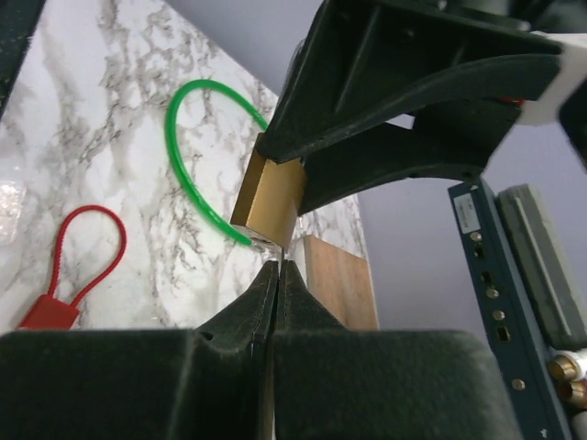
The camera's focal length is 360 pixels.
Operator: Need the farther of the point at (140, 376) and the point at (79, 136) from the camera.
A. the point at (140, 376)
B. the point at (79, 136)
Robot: B
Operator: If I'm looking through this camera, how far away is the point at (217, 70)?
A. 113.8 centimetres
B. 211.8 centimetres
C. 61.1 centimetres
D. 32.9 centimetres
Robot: C
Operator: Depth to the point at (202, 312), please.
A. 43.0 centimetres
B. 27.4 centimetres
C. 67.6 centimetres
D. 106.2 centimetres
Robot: A
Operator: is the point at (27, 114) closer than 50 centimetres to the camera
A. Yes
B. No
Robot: A
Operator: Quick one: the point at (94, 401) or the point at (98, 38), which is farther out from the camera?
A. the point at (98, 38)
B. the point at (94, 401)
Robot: A
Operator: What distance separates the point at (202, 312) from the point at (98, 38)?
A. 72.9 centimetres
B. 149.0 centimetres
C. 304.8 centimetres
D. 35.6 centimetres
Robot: D
